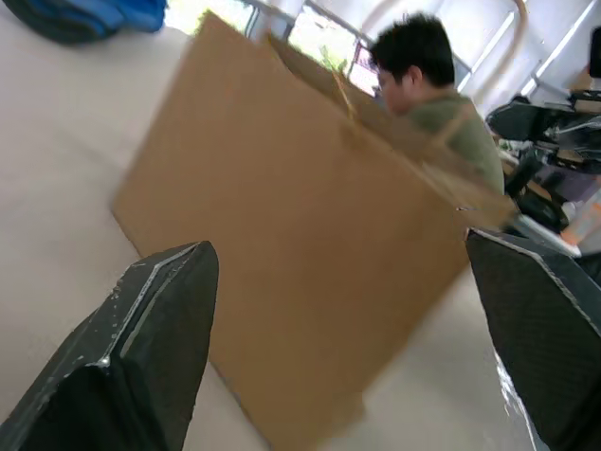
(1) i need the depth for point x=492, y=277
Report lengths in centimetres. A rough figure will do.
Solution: About 9 centimetres.
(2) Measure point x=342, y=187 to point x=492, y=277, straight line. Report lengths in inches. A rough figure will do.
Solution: 3 inches
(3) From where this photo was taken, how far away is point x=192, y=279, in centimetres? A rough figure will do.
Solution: Roughly 8 centimetres.
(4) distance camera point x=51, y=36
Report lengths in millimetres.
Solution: Estimated at 420 millimetres.
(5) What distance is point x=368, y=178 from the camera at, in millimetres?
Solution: 140 millimetres or so.
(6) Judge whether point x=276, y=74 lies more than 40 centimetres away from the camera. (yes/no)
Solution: no
